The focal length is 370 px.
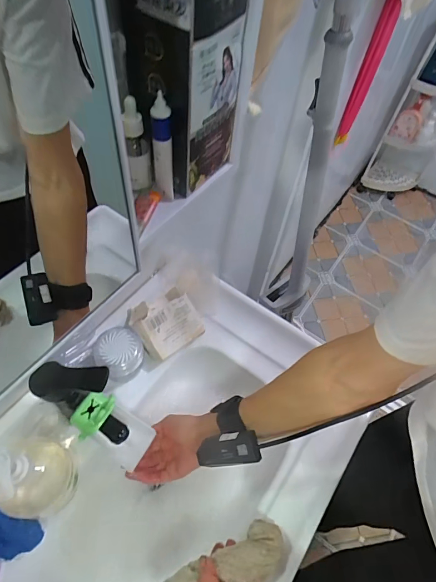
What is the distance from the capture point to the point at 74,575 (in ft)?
1.54

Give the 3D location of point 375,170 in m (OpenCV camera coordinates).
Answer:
(0.853, -0.654, 2.002)

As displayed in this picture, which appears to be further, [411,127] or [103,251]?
[411,127]

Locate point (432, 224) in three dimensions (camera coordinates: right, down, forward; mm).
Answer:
(1117, -345, 1916)

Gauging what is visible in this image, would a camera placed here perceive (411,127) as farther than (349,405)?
Yes

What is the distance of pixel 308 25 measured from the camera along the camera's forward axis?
0.57 meters

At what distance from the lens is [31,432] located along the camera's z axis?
49.2 centimetres

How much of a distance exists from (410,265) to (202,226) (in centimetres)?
121.9

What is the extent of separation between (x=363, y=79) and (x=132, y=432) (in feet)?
3.42

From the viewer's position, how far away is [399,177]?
2026 mm

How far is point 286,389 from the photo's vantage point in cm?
40.4

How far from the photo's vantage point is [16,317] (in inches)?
23.89

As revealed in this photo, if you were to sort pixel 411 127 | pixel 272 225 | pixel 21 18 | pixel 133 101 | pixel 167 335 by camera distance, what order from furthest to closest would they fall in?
pixel 411 127 > pixel 272 225 > pixel 167 335 > pixel 21 18 > pixel 133 101

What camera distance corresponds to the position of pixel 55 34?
41.3 cm

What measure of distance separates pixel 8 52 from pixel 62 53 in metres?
0.07

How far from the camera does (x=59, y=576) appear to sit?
0.46 metres

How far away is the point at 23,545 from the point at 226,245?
0.86 meters

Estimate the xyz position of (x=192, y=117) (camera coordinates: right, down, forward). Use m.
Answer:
(-0.023, -0.157, 0.335)

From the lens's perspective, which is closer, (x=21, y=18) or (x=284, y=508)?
(x=21, y=18)

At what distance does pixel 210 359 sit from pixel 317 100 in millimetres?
449

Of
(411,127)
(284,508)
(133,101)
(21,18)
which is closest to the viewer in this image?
(133,101)

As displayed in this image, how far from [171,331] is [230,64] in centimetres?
36.5

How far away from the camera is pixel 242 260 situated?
1.23m
